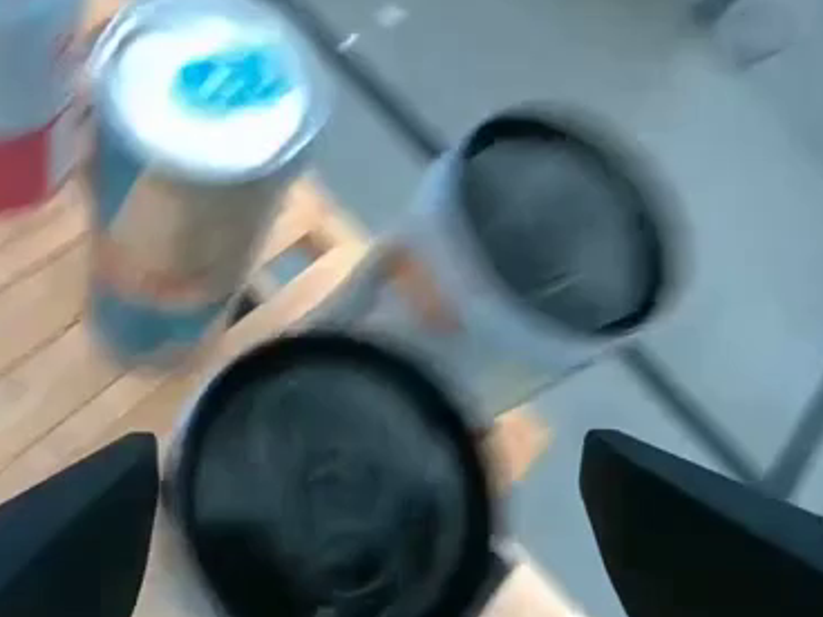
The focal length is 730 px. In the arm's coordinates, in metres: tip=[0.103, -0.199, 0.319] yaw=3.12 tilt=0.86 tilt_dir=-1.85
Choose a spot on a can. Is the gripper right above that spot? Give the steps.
Can: pixel (209, 106)
Where the gripper would land: (202, 587)
Gap right in the image ≈ -0.028 m
Gap up in the image ≈ 0.084 m
Image right, in the arm's axes = (cos(yaw), sin(yaw)) = (cos(3.12), sin(3.12)) = (-1.000, 0.022)
Image up, in the arm's axes = (-sin(yaw), cos(yaw)) = (-0.022, -1.000)
Move = gap right × image right + gap up × image up = -0.028 × (-1.000, 0.022) + 0.084 × (-0.022, -1.000) = (0.026, -0.085) m
Target = tip + move = (0.103, -0.199) + (0.026, -0.085) = (0.129, -0.284) m
Distance to move = √(0.026² + (-0.085)²) = 0.089 m
Lined up (within 0.02 m)? 0.089 ≥ 0.02, so no
